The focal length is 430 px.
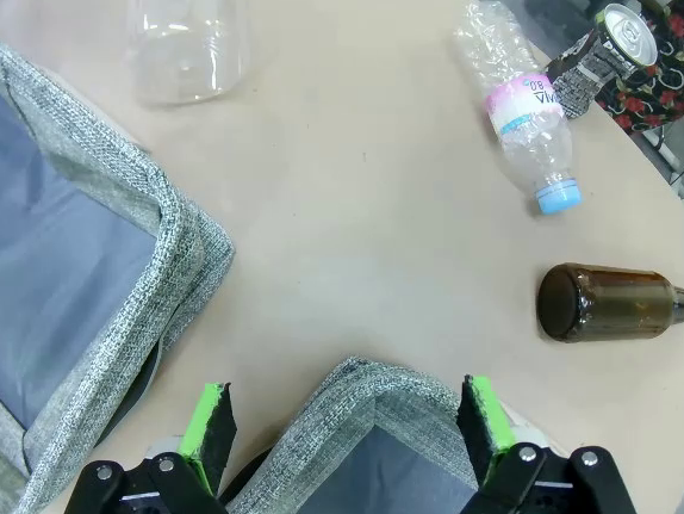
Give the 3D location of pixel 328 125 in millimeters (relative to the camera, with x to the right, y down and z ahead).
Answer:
(-9, -91, 289)

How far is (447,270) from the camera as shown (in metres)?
0.284

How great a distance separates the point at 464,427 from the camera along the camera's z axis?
0.418 feet

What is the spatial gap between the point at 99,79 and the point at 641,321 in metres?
0.446

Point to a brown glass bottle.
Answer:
(619, 303)

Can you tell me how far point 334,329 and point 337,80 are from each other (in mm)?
177

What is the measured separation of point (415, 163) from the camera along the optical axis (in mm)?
294

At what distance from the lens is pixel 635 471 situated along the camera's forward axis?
0.283m

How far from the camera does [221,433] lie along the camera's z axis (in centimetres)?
11.7

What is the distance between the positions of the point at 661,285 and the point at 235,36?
382mm

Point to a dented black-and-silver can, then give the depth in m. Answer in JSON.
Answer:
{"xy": [602, 47], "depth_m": 0.233}

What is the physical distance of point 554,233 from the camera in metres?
0.303

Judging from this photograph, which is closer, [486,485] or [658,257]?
[486,485]

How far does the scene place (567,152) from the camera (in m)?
0.274

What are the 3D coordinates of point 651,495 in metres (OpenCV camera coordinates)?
(0.293, 0.222, 0.282)

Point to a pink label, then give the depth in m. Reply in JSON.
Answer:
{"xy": [528, 116], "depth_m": 0.264}

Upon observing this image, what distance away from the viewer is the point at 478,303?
0.930ft

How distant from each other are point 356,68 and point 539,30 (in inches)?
64.25

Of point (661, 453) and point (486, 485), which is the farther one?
point (661, 453)

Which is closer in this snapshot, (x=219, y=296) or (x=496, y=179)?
(x=219, y=296)
